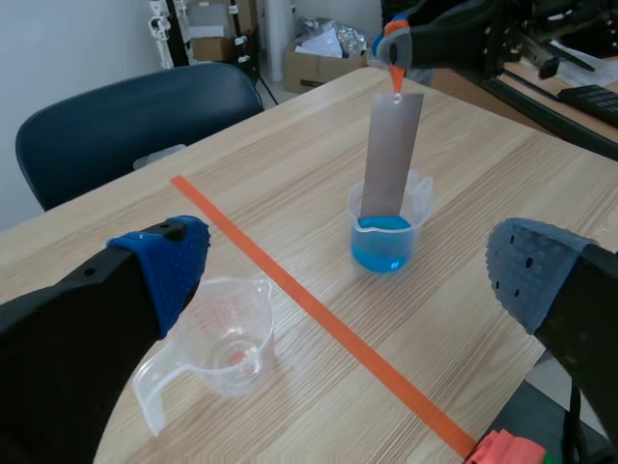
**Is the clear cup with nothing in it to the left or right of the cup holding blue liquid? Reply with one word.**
Left

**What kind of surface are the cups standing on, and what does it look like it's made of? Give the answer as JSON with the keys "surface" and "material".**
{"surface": "table", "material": "light wood"}

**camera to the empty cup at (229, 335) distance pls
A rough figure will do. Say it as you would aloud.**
Forty centimetres.

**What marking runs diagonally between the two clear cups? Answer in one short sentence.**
A straight orange stripe that looks like tape runs between them.

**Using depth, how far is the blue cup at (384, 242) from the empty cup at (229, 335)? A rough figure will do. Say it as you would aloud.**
Nineteen centimetres.

